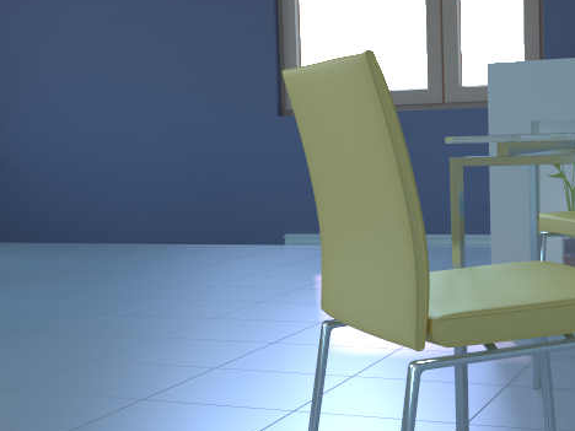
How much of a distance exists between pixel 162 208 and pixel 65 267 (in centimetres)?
109

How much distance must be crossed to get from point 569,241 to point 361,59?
2.07 m

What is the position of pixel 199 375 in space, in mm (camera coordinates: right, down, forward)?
(-225, 410, 2793)

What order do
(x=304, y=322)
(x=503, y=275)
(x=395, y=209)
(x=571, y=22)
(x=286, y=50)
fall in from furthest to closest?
(x=286, y=50)
(x=571, y=22)
(x=304, y=322)
(x=503, y=275)
(x=395, y=209)

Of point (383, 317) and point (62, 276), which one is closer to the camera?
point (383, 317)

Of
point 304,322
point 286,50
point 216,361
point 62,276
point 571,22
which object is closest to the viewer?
point 216,361

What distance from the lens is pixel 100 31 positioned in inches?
254

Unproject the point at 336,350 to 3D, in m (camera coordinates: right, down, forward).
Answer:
(0.14, 0.38, 3.04)

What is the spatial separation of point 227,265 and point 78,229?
5.80 ft

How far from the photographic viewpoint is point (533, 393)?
245 cm

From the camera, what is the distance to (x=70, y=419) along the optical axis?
7.85 ft

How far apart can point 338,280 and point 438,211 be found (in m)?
4.18

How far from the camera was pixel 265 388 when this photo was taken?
8.56 feet

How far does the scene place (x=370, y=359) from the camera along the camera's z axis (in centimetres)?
290

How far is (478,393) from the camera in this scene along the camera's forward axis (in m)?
2.47

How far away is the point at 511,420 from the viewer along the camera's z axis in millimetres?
2233

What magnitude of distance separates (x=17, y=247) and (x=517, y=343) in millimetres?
4143

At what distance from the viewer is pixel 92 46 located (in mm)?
6476

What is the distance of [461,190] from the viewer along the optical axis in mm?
1898

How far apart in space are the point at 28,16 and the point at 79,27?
37 centimetres

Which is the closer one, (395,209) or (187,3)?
(395,209)

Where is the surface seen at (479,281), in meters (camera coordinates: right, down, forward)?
(0.29, 0.10, 1.61)

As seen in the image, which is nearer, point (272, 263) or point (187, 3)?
point (272, 263)
